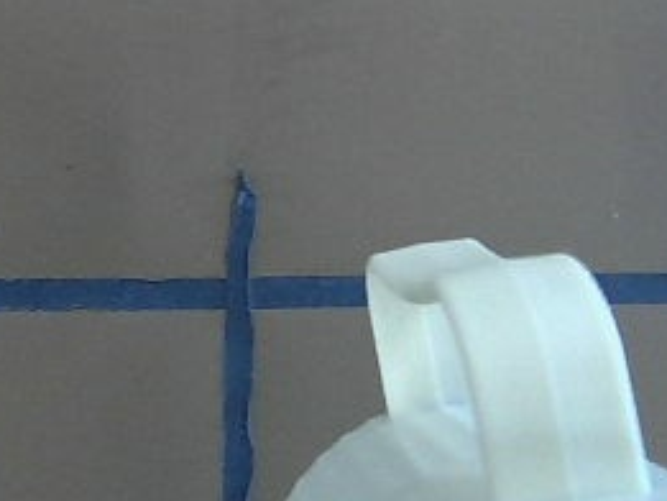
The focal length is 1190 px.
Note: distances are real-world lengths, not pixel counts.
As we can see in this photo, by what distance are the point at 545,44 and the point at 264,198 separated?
0.10 m

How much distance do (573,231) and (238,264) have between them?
0.11m

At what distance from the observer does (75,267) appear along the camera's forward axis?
361 mm

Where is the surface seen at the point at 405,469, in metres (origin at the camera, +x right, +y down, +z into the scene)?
(0.011, 0.033, 0.190)

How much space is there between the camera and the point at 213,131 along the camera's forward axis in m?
0.37

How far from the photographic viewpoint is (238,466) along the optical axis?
1.219 ft

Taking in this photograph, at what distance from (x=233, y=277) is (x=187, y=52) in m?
0.07

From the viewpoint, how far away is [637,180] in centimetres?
39.0

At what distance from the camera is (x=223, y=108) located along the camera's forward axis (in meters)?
0.37

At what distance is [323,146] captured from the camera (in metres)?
0.37

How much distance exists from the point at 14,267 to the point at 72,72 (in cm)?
6.2

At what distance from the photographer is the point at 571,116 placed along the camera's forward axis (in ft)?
1.26

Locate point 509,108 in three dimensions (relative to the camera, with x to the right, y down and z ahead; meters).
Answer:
(0.056, -0.045, 0.382)

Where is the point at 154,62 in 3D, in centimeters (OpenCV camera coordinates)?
(-5.5, -5.8, 36.2)

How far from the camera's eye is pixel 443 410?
0.655 feet

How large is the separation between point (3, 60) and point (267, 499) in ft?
0.52

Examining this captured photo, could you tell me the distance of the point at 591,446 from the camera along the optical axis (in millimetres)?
167
